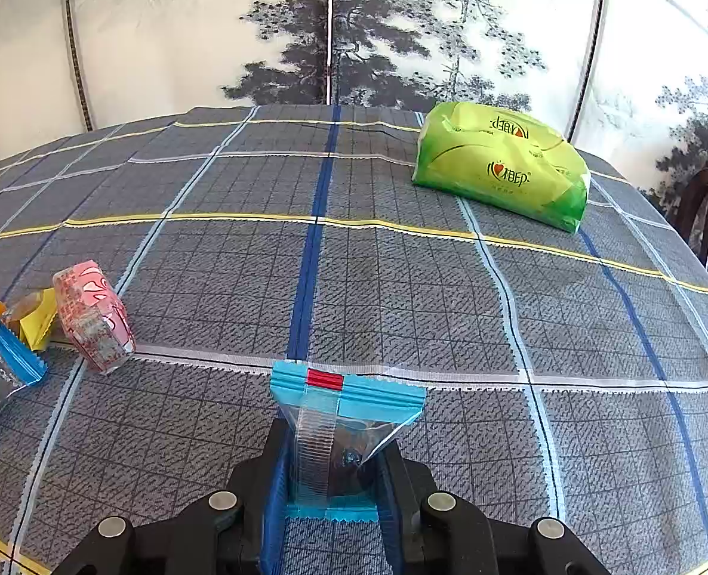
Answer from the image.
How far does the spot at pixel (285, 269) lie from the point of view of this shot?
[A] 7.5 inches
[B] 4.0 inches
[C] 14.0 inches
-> [A] 7.5 inches
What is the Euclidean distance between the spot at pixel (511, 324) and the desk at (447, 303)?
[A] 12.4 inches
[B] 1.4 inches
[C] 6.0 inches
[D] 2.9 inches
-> [B] 1.4 inches
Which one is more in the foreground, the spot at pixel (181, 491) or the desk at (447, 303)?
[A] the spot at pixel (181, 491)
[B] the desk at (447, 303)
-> [A] the spot at pixel (181, 491)
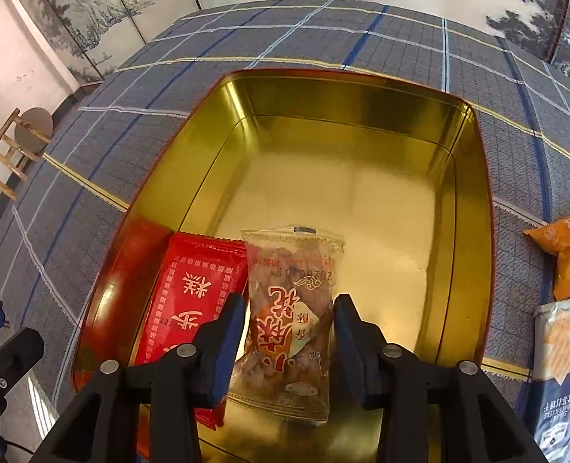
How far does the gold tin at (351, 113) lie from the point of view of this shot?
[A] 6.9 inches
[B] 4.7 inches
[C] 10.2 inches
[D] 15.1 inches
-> [A] 6.9 inches
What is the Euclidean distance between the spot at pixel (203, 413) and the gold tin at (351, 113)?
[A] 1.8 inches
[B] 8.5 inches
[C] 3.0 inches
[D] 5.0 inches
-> [B] 8.5 inches
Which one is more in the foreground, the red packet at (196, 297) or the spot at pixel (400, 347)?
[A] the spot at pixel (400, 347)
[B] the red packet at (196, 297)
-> [A] the spot at pixel (400, 347)
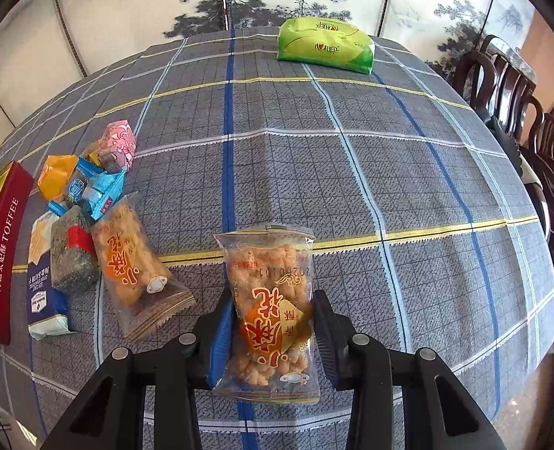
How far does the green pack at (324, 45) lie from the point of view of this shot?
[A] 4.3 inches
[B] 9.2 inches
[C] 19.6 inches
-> [B] 9.2 inches
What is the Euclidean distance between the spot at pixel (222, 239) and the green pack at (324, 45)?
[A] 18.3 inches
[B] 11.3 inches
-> [B] 11.3 inches
